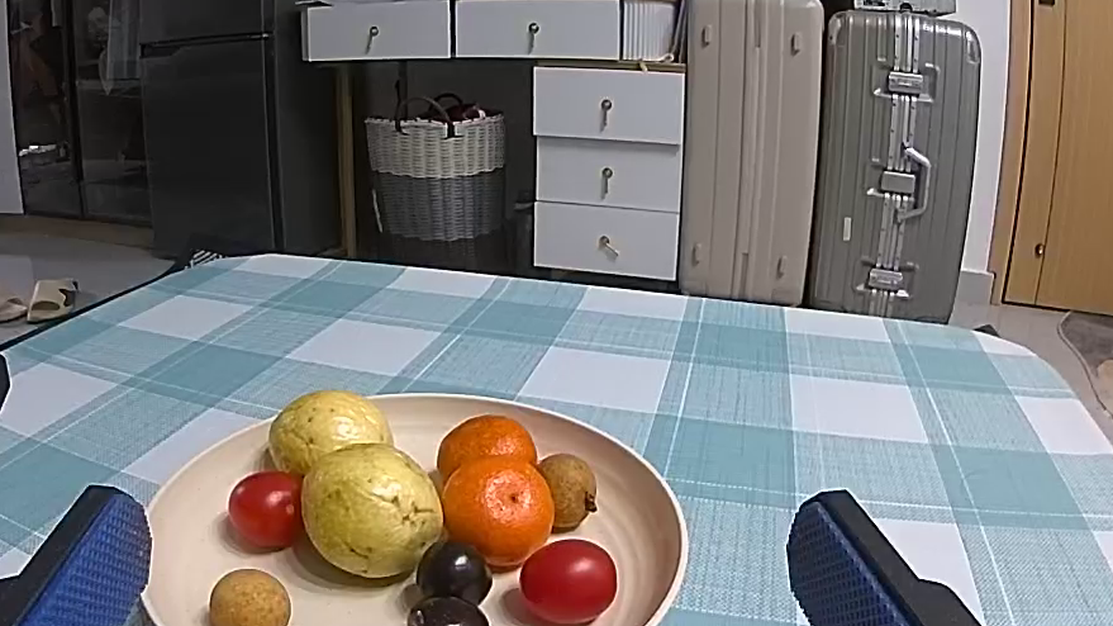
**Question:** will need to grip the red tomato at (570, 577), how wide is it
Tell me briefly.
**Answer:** It measures about 1.3 inches.

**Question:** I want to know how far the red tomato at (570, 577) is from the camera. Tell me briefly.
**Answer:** It's about 9.8 inches away.

